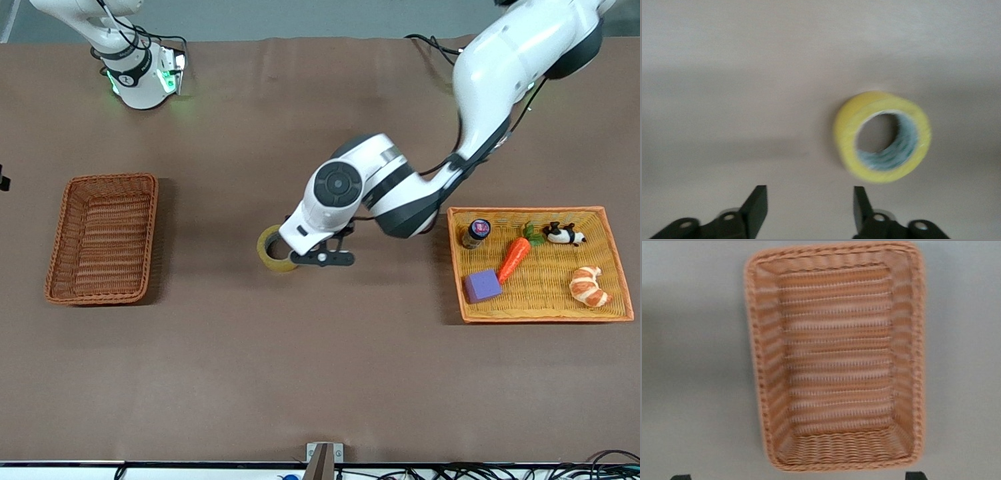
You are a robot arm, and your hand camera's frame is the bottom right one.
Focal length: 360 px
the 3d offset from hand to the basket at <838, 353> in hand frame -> right by 3.9cm, up by 0.4cm, forward by 41.1cm
